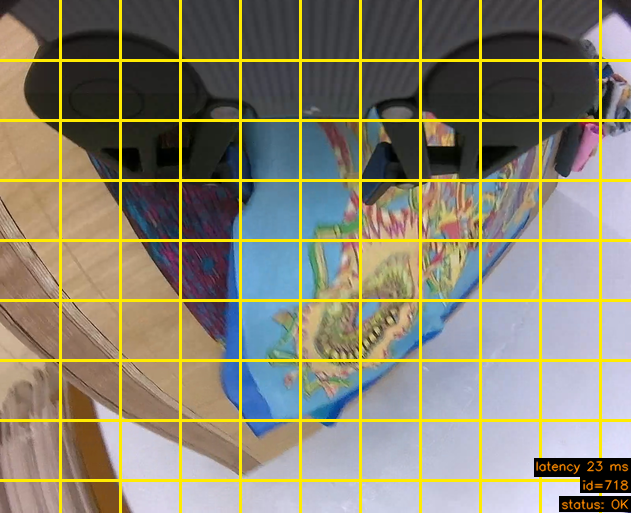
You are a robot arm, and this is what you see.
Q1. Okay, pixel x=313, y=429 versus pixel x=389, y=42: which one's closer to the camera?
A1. pixel x=389, y=42

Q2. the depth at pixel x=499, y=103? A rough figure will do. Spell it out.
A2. fifty millimetres

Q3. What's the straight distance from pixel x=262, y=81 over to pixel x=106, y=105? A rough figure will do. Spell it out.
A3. thirty-seven millimetres

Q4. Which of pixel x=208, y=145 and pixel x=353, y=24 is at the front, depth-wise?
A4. pixel x=353, y=24

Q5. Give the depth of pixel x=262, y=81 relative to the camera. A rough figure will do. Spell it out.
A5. fifty-two millimetres

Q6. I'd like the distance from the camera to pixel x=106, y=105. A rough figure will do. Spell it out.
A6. fifty millimetres

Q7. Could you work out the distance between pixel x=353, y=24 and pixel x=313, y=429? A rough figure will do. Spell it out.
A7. five hundred sixty-three millimetres

